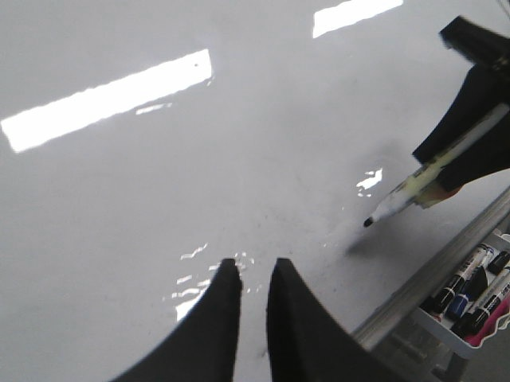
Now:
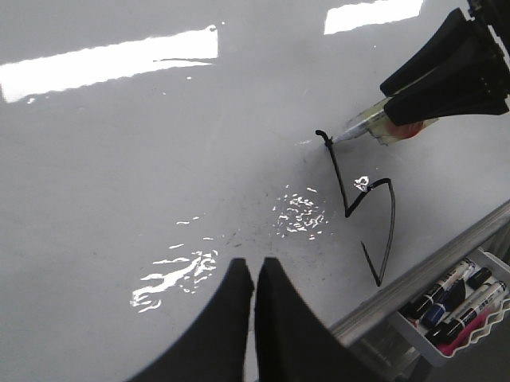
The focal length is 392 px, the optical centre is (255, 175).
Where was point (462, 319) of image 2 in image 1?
[486, 307]
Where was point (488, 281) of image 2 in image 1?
[508, 264]
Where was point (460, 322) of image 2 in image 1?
[484, 311]
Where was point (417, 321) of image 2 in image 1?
[440, 315]
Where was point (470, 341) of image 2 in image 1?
[497, 328]
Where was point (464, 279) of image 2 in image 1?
[484, 266]
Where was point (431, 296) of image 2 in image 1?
[451, 288]
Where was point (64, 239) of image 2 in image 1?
[75, 288]
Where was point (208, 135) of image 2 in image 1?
[202, 165]
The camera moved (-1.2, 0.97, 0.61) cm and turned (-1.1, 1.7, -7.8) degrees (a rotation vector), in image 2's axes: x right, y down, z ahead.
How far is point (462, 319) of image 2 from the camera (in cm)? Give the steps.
In image 1: (486, 307)
Lens distortion: small
With the camera's turn undone = (486, 307) rotated by (1.1, -1.7, 7.8) degrees = (450, 325)
Shift in x = 450 − 462 = -12 px
Pixels from centre = 450 − 255 = 195 px
Depth = (focal length × move right − pixels from centre × move ahead) ÷ shift = (392 × (-1.2) − 195 × 0.61) ÷ (-12) = (-470.4 − 118.95) ÷ (-12) = -589.35 ÷ (-12) = 49.1 cm
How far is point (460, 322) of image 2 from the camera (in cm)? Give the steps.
In image 1: (484, 311)
Lens distortion: small
With the camera's turn undone = (484, 311) rotated by (1.1, -1.7, 7.8) degrees = (448, 329)
Shift in x = 448 − 460 = -12 px
Pixels from centre = 448 − 255 = 193 px
Depth = (focal length × move right − pixels from centre × move ahead) ÷ shift = (392 × (-1.2) − 193 × 0.61) ÷ (-12) = (-470.4 − 117.73) ÷ (-12) = -588.13 ÷ (-12) = 49.0 cm
